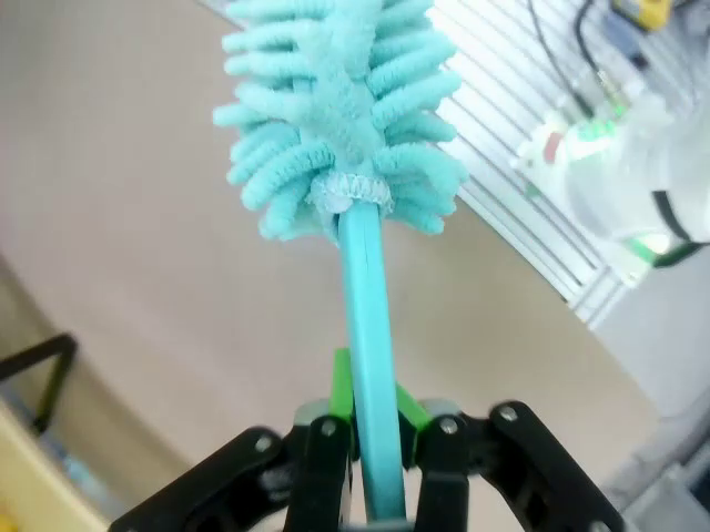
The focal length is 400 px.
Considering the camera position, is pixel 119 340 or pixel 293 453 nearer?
pixel 293 453

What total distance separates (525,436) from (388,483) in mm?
41

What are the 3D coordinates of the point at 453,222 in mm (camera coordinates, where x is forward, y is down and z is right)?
(337, -54, 78)

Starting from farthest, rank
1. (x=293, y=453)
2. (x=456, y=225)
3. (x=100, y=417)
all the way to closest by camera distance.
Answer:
(x=100, y=417) > (x=456, y=225) > (x=293, y=453)

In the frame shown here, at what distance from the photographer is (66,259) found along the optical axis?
1.229 ft

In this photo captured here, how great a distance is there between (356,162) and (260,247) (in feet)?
0.861

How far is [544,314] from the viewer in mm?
344

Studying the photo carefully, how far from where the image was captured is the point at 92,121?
34.8 centimetres

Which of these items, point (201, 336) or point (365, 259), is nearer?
point (365, 259)

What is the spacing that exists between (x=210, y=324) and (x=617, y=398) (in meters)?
0.418

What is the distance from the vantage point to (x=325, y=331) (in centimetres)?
36.2

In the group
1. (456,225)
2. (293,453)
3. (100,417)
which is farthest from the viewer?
(100,417)

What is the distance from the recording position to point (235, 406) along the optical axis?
0.379 metres

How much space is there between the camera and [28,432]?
28.7 cm

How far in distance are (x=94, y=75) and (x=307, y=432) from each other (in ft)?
1.520

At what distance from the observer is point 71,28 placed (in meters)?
0.330

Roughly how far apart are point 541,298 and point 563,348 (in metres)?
0.056

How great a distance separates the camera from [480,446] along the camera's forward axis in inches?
4.08

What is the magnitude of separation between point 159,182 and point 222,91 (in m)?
0.108

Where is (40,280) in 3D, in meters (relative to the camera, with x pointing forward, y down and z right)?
(0.383, -0.004, -0.396)

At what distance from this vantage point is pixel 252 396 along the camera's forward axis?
0.376m

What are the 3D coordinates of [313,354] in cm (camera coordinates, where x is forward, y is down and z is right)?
(36.5, 6.4, -4.5)

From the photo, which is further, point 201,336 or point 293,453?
point 201,336
